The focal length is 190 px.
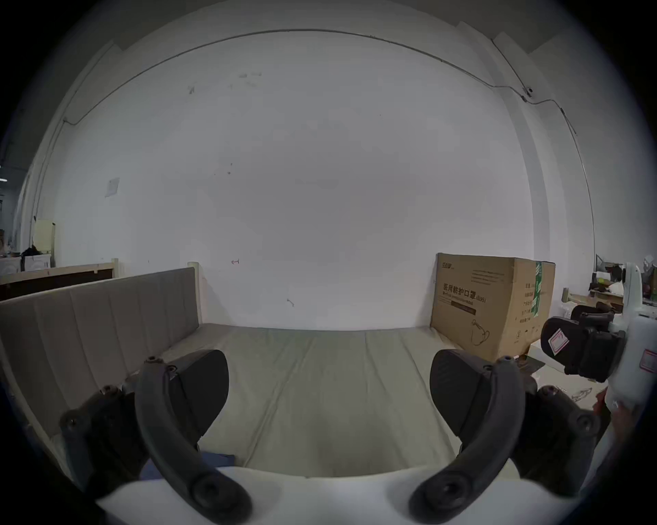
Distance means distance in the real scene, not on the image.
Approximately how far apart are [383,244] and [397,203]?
27.5 cm

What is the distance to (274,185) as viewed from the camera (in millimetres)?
1045

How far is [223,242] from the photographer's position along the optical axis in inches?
40.95

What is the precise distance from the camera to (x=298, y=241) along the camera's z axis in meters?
1.079

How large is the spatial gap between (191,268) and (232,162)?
692 millimetres

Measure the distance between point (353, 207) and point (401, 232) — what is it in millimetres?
327

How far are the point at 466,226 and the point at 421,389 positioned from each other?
1.144m

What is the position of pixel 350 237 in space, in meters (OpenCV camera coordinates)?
(0.123, -0.152, 1.102)

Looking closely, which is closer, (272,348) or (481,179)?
(272,348)

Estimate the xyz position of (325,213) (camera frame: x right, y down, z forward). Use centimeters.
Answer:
(-2.0, -28.5, 108.1)

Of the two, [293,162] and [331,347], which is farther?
[293,162]

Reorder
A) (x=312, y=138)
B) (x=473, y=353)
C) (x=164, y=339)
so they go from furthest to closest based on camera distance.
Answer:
(x=312, y=138)
(x=473, y=353)
(x=164, y=339)

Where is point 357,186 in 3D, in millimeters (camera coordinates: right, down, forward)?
(171, -456, 1086)

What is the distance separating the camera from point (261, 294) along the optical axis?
107.9 cm

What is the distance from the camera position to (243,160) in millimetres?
1015

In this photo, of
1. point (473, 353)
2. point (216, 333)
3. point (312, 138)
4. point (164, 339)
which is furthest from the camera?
point (312, 138)

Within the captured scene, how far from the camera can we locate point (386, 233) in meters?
1.119

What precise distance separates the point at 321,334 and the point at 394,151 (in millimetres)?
1221

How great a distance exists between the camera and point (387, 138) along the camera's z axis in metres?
1.077

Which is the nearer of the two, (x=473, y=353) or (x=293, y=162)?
(x=473, y=353)

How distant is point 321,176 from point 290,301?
2.469 feet

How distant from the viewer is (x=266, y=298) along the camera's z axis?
1.082 meters

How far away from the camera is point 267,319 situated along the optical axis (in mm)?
1090
